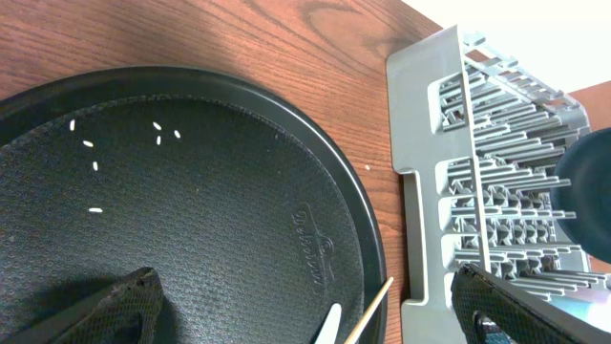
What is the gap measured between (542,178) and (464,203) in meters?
0.193

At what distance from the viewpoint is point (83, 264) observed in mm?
194

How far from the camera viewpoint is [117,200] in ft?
0.689

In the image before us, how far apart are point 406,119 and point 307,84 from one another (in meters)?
0.133

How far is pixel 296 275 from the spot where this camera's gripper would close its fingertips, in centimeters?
19.7

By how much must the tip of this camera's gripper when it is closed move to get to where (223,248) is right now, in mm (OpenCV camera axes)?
(-66, 27, 152)

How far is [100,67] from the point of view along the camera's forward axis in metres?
0.219

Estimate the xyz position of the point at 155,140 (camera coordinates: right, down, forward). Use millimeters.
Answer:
(-114, -24, 229)

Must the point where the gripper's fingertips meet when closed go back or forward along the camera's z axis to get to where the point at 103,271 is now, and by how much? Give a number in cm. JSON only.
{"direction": "forward", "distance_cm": 10.4}

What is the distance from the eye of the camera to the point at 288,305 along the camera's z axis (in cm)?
27.3

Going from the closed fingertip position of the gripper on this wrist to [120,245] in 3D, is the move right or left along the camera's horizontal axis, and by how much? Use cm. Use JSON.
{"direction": "left", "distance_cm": 12.5}

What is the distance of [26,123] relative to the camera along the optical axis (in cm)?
18.4

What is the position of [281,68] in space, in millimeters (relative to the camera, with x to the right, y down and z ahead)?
(-27, -106, 314)

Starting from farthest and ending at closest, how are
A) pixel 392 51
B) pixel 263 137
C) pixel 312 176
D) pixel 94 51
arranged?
pixel 392 51
pixel 312 176
pixel 263 137
pixel 94 51

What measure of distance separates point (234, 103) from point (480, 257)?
0.895 feet

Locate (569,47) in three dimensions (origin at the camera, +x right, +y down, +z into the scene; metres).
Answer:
(0.504, -0.242, 0.591)

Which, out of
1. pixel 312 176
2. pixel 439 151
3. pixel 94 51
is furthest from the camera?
pixel 439 151

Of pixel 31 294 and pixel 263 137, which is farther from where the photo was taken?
pixel 263 137

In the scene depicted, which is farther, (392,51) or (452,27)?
(392,51)

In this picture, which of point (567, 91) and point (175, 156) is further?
point (567, 91)

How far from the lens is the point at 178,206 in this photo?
0.762 feet

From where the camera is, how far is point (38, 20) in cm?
20.4

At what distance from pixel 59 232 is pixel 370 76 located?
1.145 feet

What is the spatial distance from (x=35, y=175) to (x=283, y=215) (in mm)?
177

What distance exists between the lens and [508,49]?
0.592m

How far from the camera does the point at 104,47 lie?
22.3 centimetres

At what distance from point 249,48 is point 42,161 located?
0.189 m
